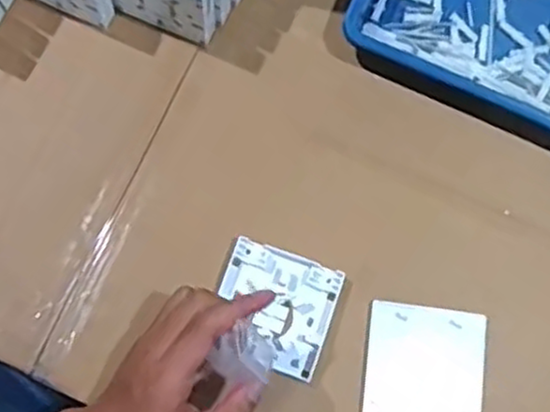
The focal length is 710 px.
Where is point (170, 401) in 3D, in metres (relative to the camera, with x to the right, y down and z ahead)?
(-0.065, 0.123, 0.440)

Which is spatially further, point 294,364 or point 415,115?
point 415,115

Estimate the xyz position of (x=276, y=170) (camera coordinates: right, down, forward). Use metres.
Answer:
(0.001, -0.030, 0.606)

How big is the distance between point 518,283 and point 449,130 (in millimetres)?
139

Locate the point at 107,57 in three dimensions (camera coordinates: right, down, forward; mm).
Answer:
(-142, -125, 592)

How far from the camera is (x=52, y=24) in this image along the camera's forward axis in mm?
593

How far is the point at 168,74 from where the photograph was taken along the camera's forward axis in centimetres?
58.8

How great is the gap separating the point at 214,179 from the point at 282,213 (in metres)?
0.066

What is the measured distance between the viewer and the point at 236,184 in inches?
23.51

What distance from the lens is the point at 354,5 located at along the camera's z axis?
0.574 m

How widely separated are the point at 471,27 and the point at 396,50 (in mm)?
66

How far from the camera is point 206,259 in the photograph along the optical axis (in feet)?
1.929

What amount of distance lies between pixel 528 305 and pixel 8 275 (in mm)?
416

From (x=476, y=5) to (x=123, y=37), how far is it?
295 mm

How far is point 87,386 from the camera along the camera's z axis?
20.79 inches

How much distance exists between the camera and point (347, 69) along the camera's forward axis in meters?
0.610

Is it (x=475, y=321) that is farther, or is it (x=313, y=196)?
(x=313, y=196)

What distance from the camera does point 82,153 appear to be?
57.0cm

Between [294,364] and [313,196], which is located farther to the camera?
[313,196]

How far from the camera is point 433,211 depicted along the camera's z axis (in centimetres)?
61.3

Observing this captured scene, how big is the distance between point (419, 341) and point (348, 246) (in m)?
0.107
